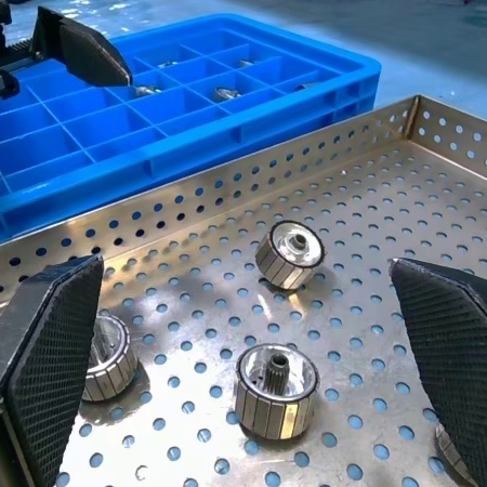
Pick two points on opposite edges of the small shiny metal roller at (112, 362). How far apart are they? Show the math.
Real size ≈ 3.7 cm
Endpoints: (107, 398), (120, 320)
Apparent size = √((120 - 107)² + (398 - 320)²) = 79 px
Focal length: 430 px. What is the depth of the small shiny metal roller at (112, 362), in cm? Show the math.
Depth = focal length · real size / apparent size = 430 · 3.7 / 79 = 20.1 cm
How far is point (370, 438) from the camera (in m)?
0.184
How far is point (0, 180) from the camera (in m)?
0.285
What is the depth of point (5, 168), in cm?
32.8
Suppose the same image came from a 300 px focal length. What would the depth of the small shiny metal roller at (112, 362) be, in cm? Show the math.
Depth = focal length · real size / apparent size = 300 · 3.7 / 79 = 14.1 cm
